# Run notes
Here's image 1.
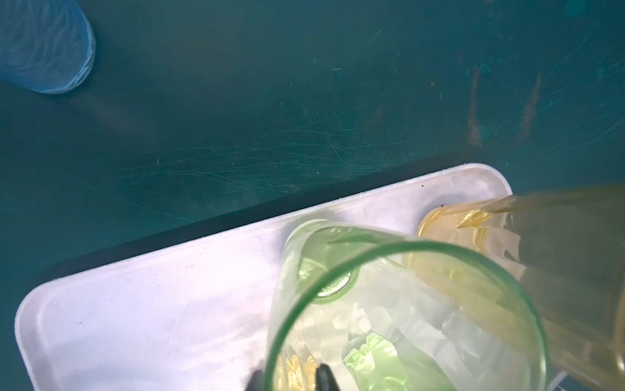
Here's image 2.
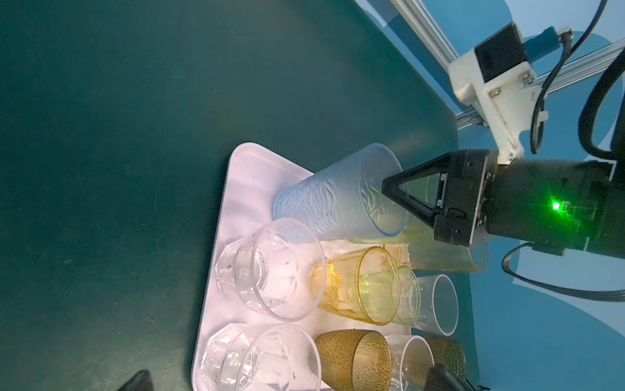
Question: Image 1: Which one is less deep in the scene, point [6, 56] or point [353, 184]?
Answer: point [6, 56]

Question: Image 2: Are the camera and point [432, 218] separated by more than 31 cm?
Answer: no

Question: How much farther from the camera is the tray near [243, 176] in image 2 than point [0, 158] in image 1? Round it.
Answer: 13 cm

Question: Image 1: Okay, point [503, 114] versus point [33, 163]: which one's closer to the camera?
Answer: point [33, 163]

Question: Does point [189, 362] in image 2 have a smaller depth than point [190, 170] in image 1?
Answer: no

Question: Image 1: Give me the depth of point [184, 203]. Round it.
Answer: about 20 cm

